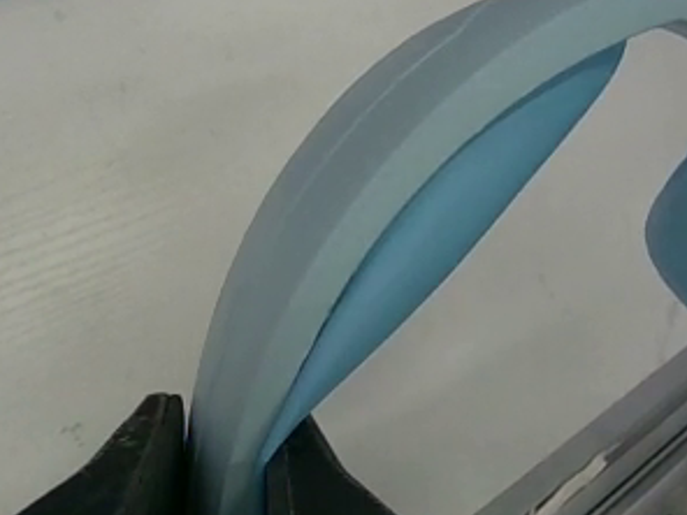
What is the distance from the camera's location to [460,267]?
43.1cm

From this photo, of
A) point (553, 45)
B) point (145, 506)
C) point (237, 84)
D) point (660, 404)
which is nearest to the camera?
point (145, 506)

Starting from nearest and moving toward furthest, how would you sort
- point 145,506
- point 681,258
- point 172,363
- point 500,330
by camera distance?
point 145,506
point 681,258
point 172,363
point 500,330

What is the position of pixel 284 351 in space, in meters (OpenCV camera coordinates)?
(-0.007, 0.012, 0.111)

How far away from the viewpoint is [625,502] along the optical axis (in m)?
0.435

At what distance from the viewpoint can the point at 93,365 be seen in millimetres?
327

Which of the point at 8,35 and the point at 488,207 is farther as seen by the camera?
the point at 8,35

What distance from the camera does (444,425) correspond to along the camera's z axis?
1.312ft

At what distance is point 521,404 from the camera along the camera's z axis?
1.394 ft

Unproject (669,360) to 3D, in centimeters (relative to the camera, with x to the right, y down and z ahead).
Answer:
(16.9, 5.4, 48.6)

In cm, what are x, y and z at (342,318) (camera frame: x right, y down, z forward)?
(0.0, 0.8, 11.6)

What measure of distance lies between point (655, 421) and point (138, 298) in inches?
10.73

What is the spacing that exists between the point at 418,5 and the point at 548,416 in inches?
8.33

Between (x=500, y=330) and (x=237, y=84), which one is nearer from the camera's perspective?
(x=237, y=84)

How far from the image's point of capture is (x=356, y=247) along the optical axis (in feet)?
0.372

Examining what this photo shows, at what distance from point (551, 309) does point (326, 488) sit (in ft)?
1.205

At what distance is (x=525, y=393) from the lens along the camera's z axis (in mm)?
429

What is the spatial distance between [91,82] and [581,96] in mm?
272

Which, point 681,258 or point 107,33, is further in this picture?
point 107,33

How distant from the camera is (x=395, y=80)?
123 mm

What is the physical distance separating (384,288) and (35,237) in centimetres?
24.3

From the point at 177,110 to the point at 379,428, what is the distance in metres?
0.158

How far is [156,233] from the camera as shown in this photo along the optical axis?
0.356m
